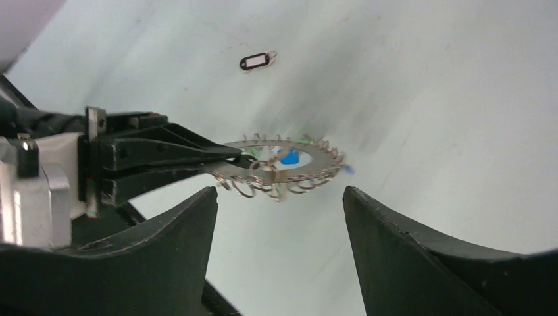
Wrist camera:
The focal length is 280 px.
Can you see whether the spot at (331,298) or the spot at (387,248) is farther from the camera?
Answer:
spot at (331,298)
What depth would a depth sensor at the camera report for the spot at (184,256) in cm? Round it. Leave out the unit.
Answer:
10
How far apart, point to point, are the spot at (393,137) and the spot at (387,248) in cm? Round it. Leave out the unit.
Answer:
32
Determine the additional camera distance of the spot at (218,45) over the spot at (393,137). (in cm) Round it. Leave out the unit.
Answer:
8
hey which is further back, the spot at (343,74) or the spot at (158,57)
Answer:
spot at (158,57)
